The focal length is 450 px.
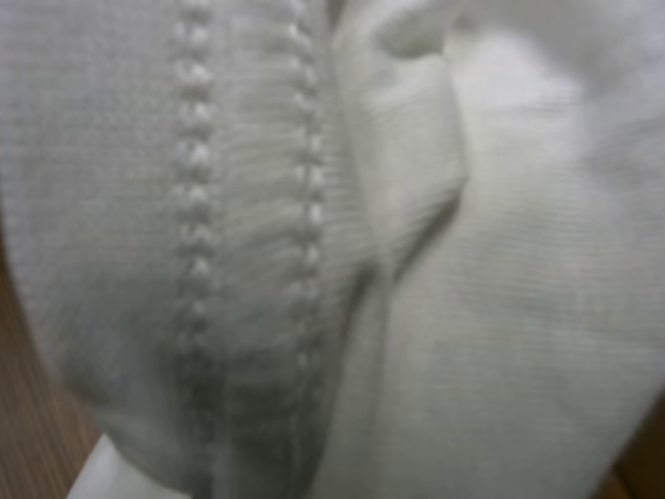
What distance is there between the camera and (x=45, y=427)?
305 mm

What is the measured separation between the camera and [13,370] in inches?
12.44

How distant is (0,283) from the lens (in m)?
0.340

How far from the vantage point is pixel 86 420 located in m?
0.313

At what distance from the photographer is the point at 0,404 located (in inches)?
12.01

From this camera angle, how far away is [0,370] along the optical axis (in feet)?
1.031

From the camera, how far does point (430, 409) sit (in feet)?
0.235
